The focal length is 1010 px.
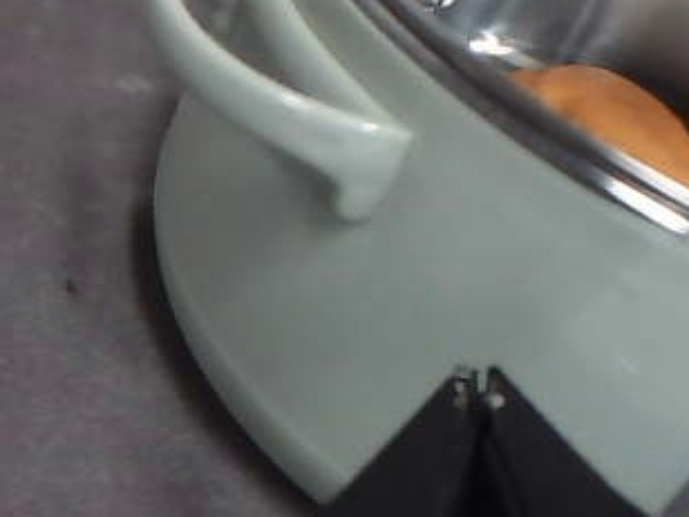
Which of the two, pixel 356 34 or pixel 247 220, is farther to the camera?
pixel 247 220

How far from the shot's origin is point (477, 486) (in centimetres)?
11.3

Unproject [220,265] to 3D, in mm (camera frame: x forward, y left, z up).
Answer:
(265, 31, -2)

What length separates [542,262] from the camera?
0.667 ft

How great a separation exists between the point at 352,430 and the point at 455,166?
0.075m

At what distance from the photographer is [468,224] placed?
20.8 centimetres

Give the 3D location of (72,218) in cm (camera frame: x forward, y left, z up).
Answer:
(33.4, 8.4, 1.3)

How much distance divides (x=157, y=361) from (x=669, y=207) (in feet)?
0.542

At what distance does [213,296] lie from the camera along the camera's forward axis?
26.9cm

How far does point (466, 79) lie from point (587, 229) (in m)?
0.039

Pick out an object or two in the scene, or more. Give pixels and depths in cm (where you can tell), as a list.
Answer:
- steamer (461,307): 21.6 cm
- lid (640,39)
- potato (629,128)

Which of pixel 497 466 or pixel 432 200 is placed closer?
pixel 497 466

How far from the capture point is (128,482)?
0.270 m

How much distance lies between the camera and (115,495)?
26.7 centimetres

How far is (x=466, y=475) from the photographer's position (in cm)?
10.9

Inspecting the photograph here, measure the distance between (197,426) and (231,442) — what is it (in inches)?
0.40

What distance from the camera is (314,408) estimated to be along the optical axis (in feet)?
0.819

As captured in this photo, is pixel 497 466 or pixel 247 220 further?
pixel 247 220
